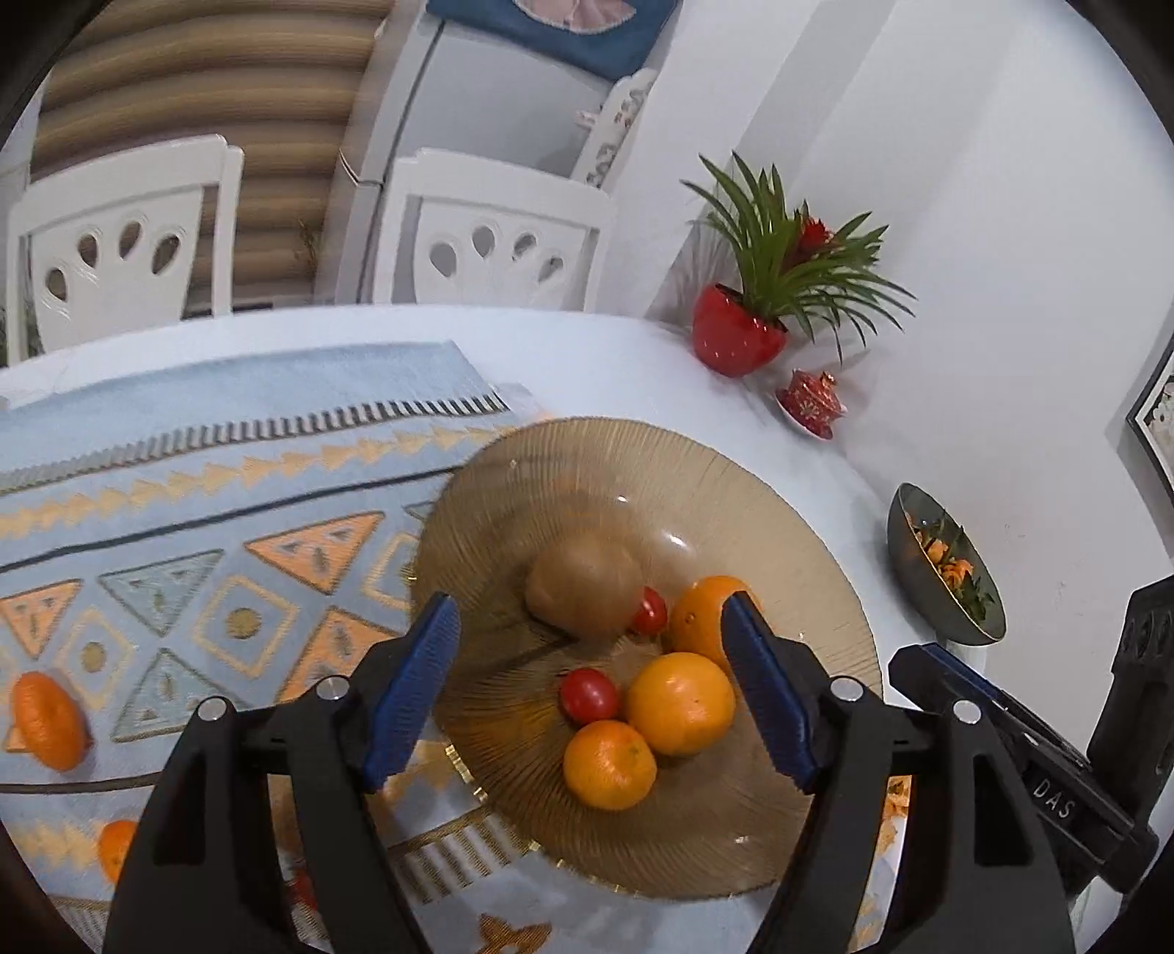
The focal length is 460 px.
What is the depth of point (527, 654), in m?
0.228
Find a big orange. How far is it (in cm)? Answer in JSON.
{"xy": [682, 700], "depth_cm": 19.4}
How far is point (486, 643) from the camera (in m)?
0.219
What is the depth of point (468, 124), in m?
0.729
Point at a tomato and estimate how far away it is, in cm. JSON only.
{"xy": [588, 697], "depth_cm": 20.2}
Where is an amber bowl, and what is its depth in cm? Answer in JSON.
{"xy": [719, 823], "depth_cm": 17.5}
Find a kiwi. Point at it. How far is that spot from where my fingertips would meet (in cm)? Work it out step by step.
Where the fingertips would meet: at (587, 602), depth ≈ 13.1 cm
Kiwi: at (585, 584), depth ≈ 21.9 cm
Forward = object depth − fingertip depth = 21.9 − 13.1 = 8.8 cm
Right of the fingertips ≈ -0.1 cm
Down from the fingertips ≈ 1.5 cm
Straight-line distance = √(forward² + right² + down²) = √(8.8² + (-0.1)² + 1.5²) = 8.9 cm
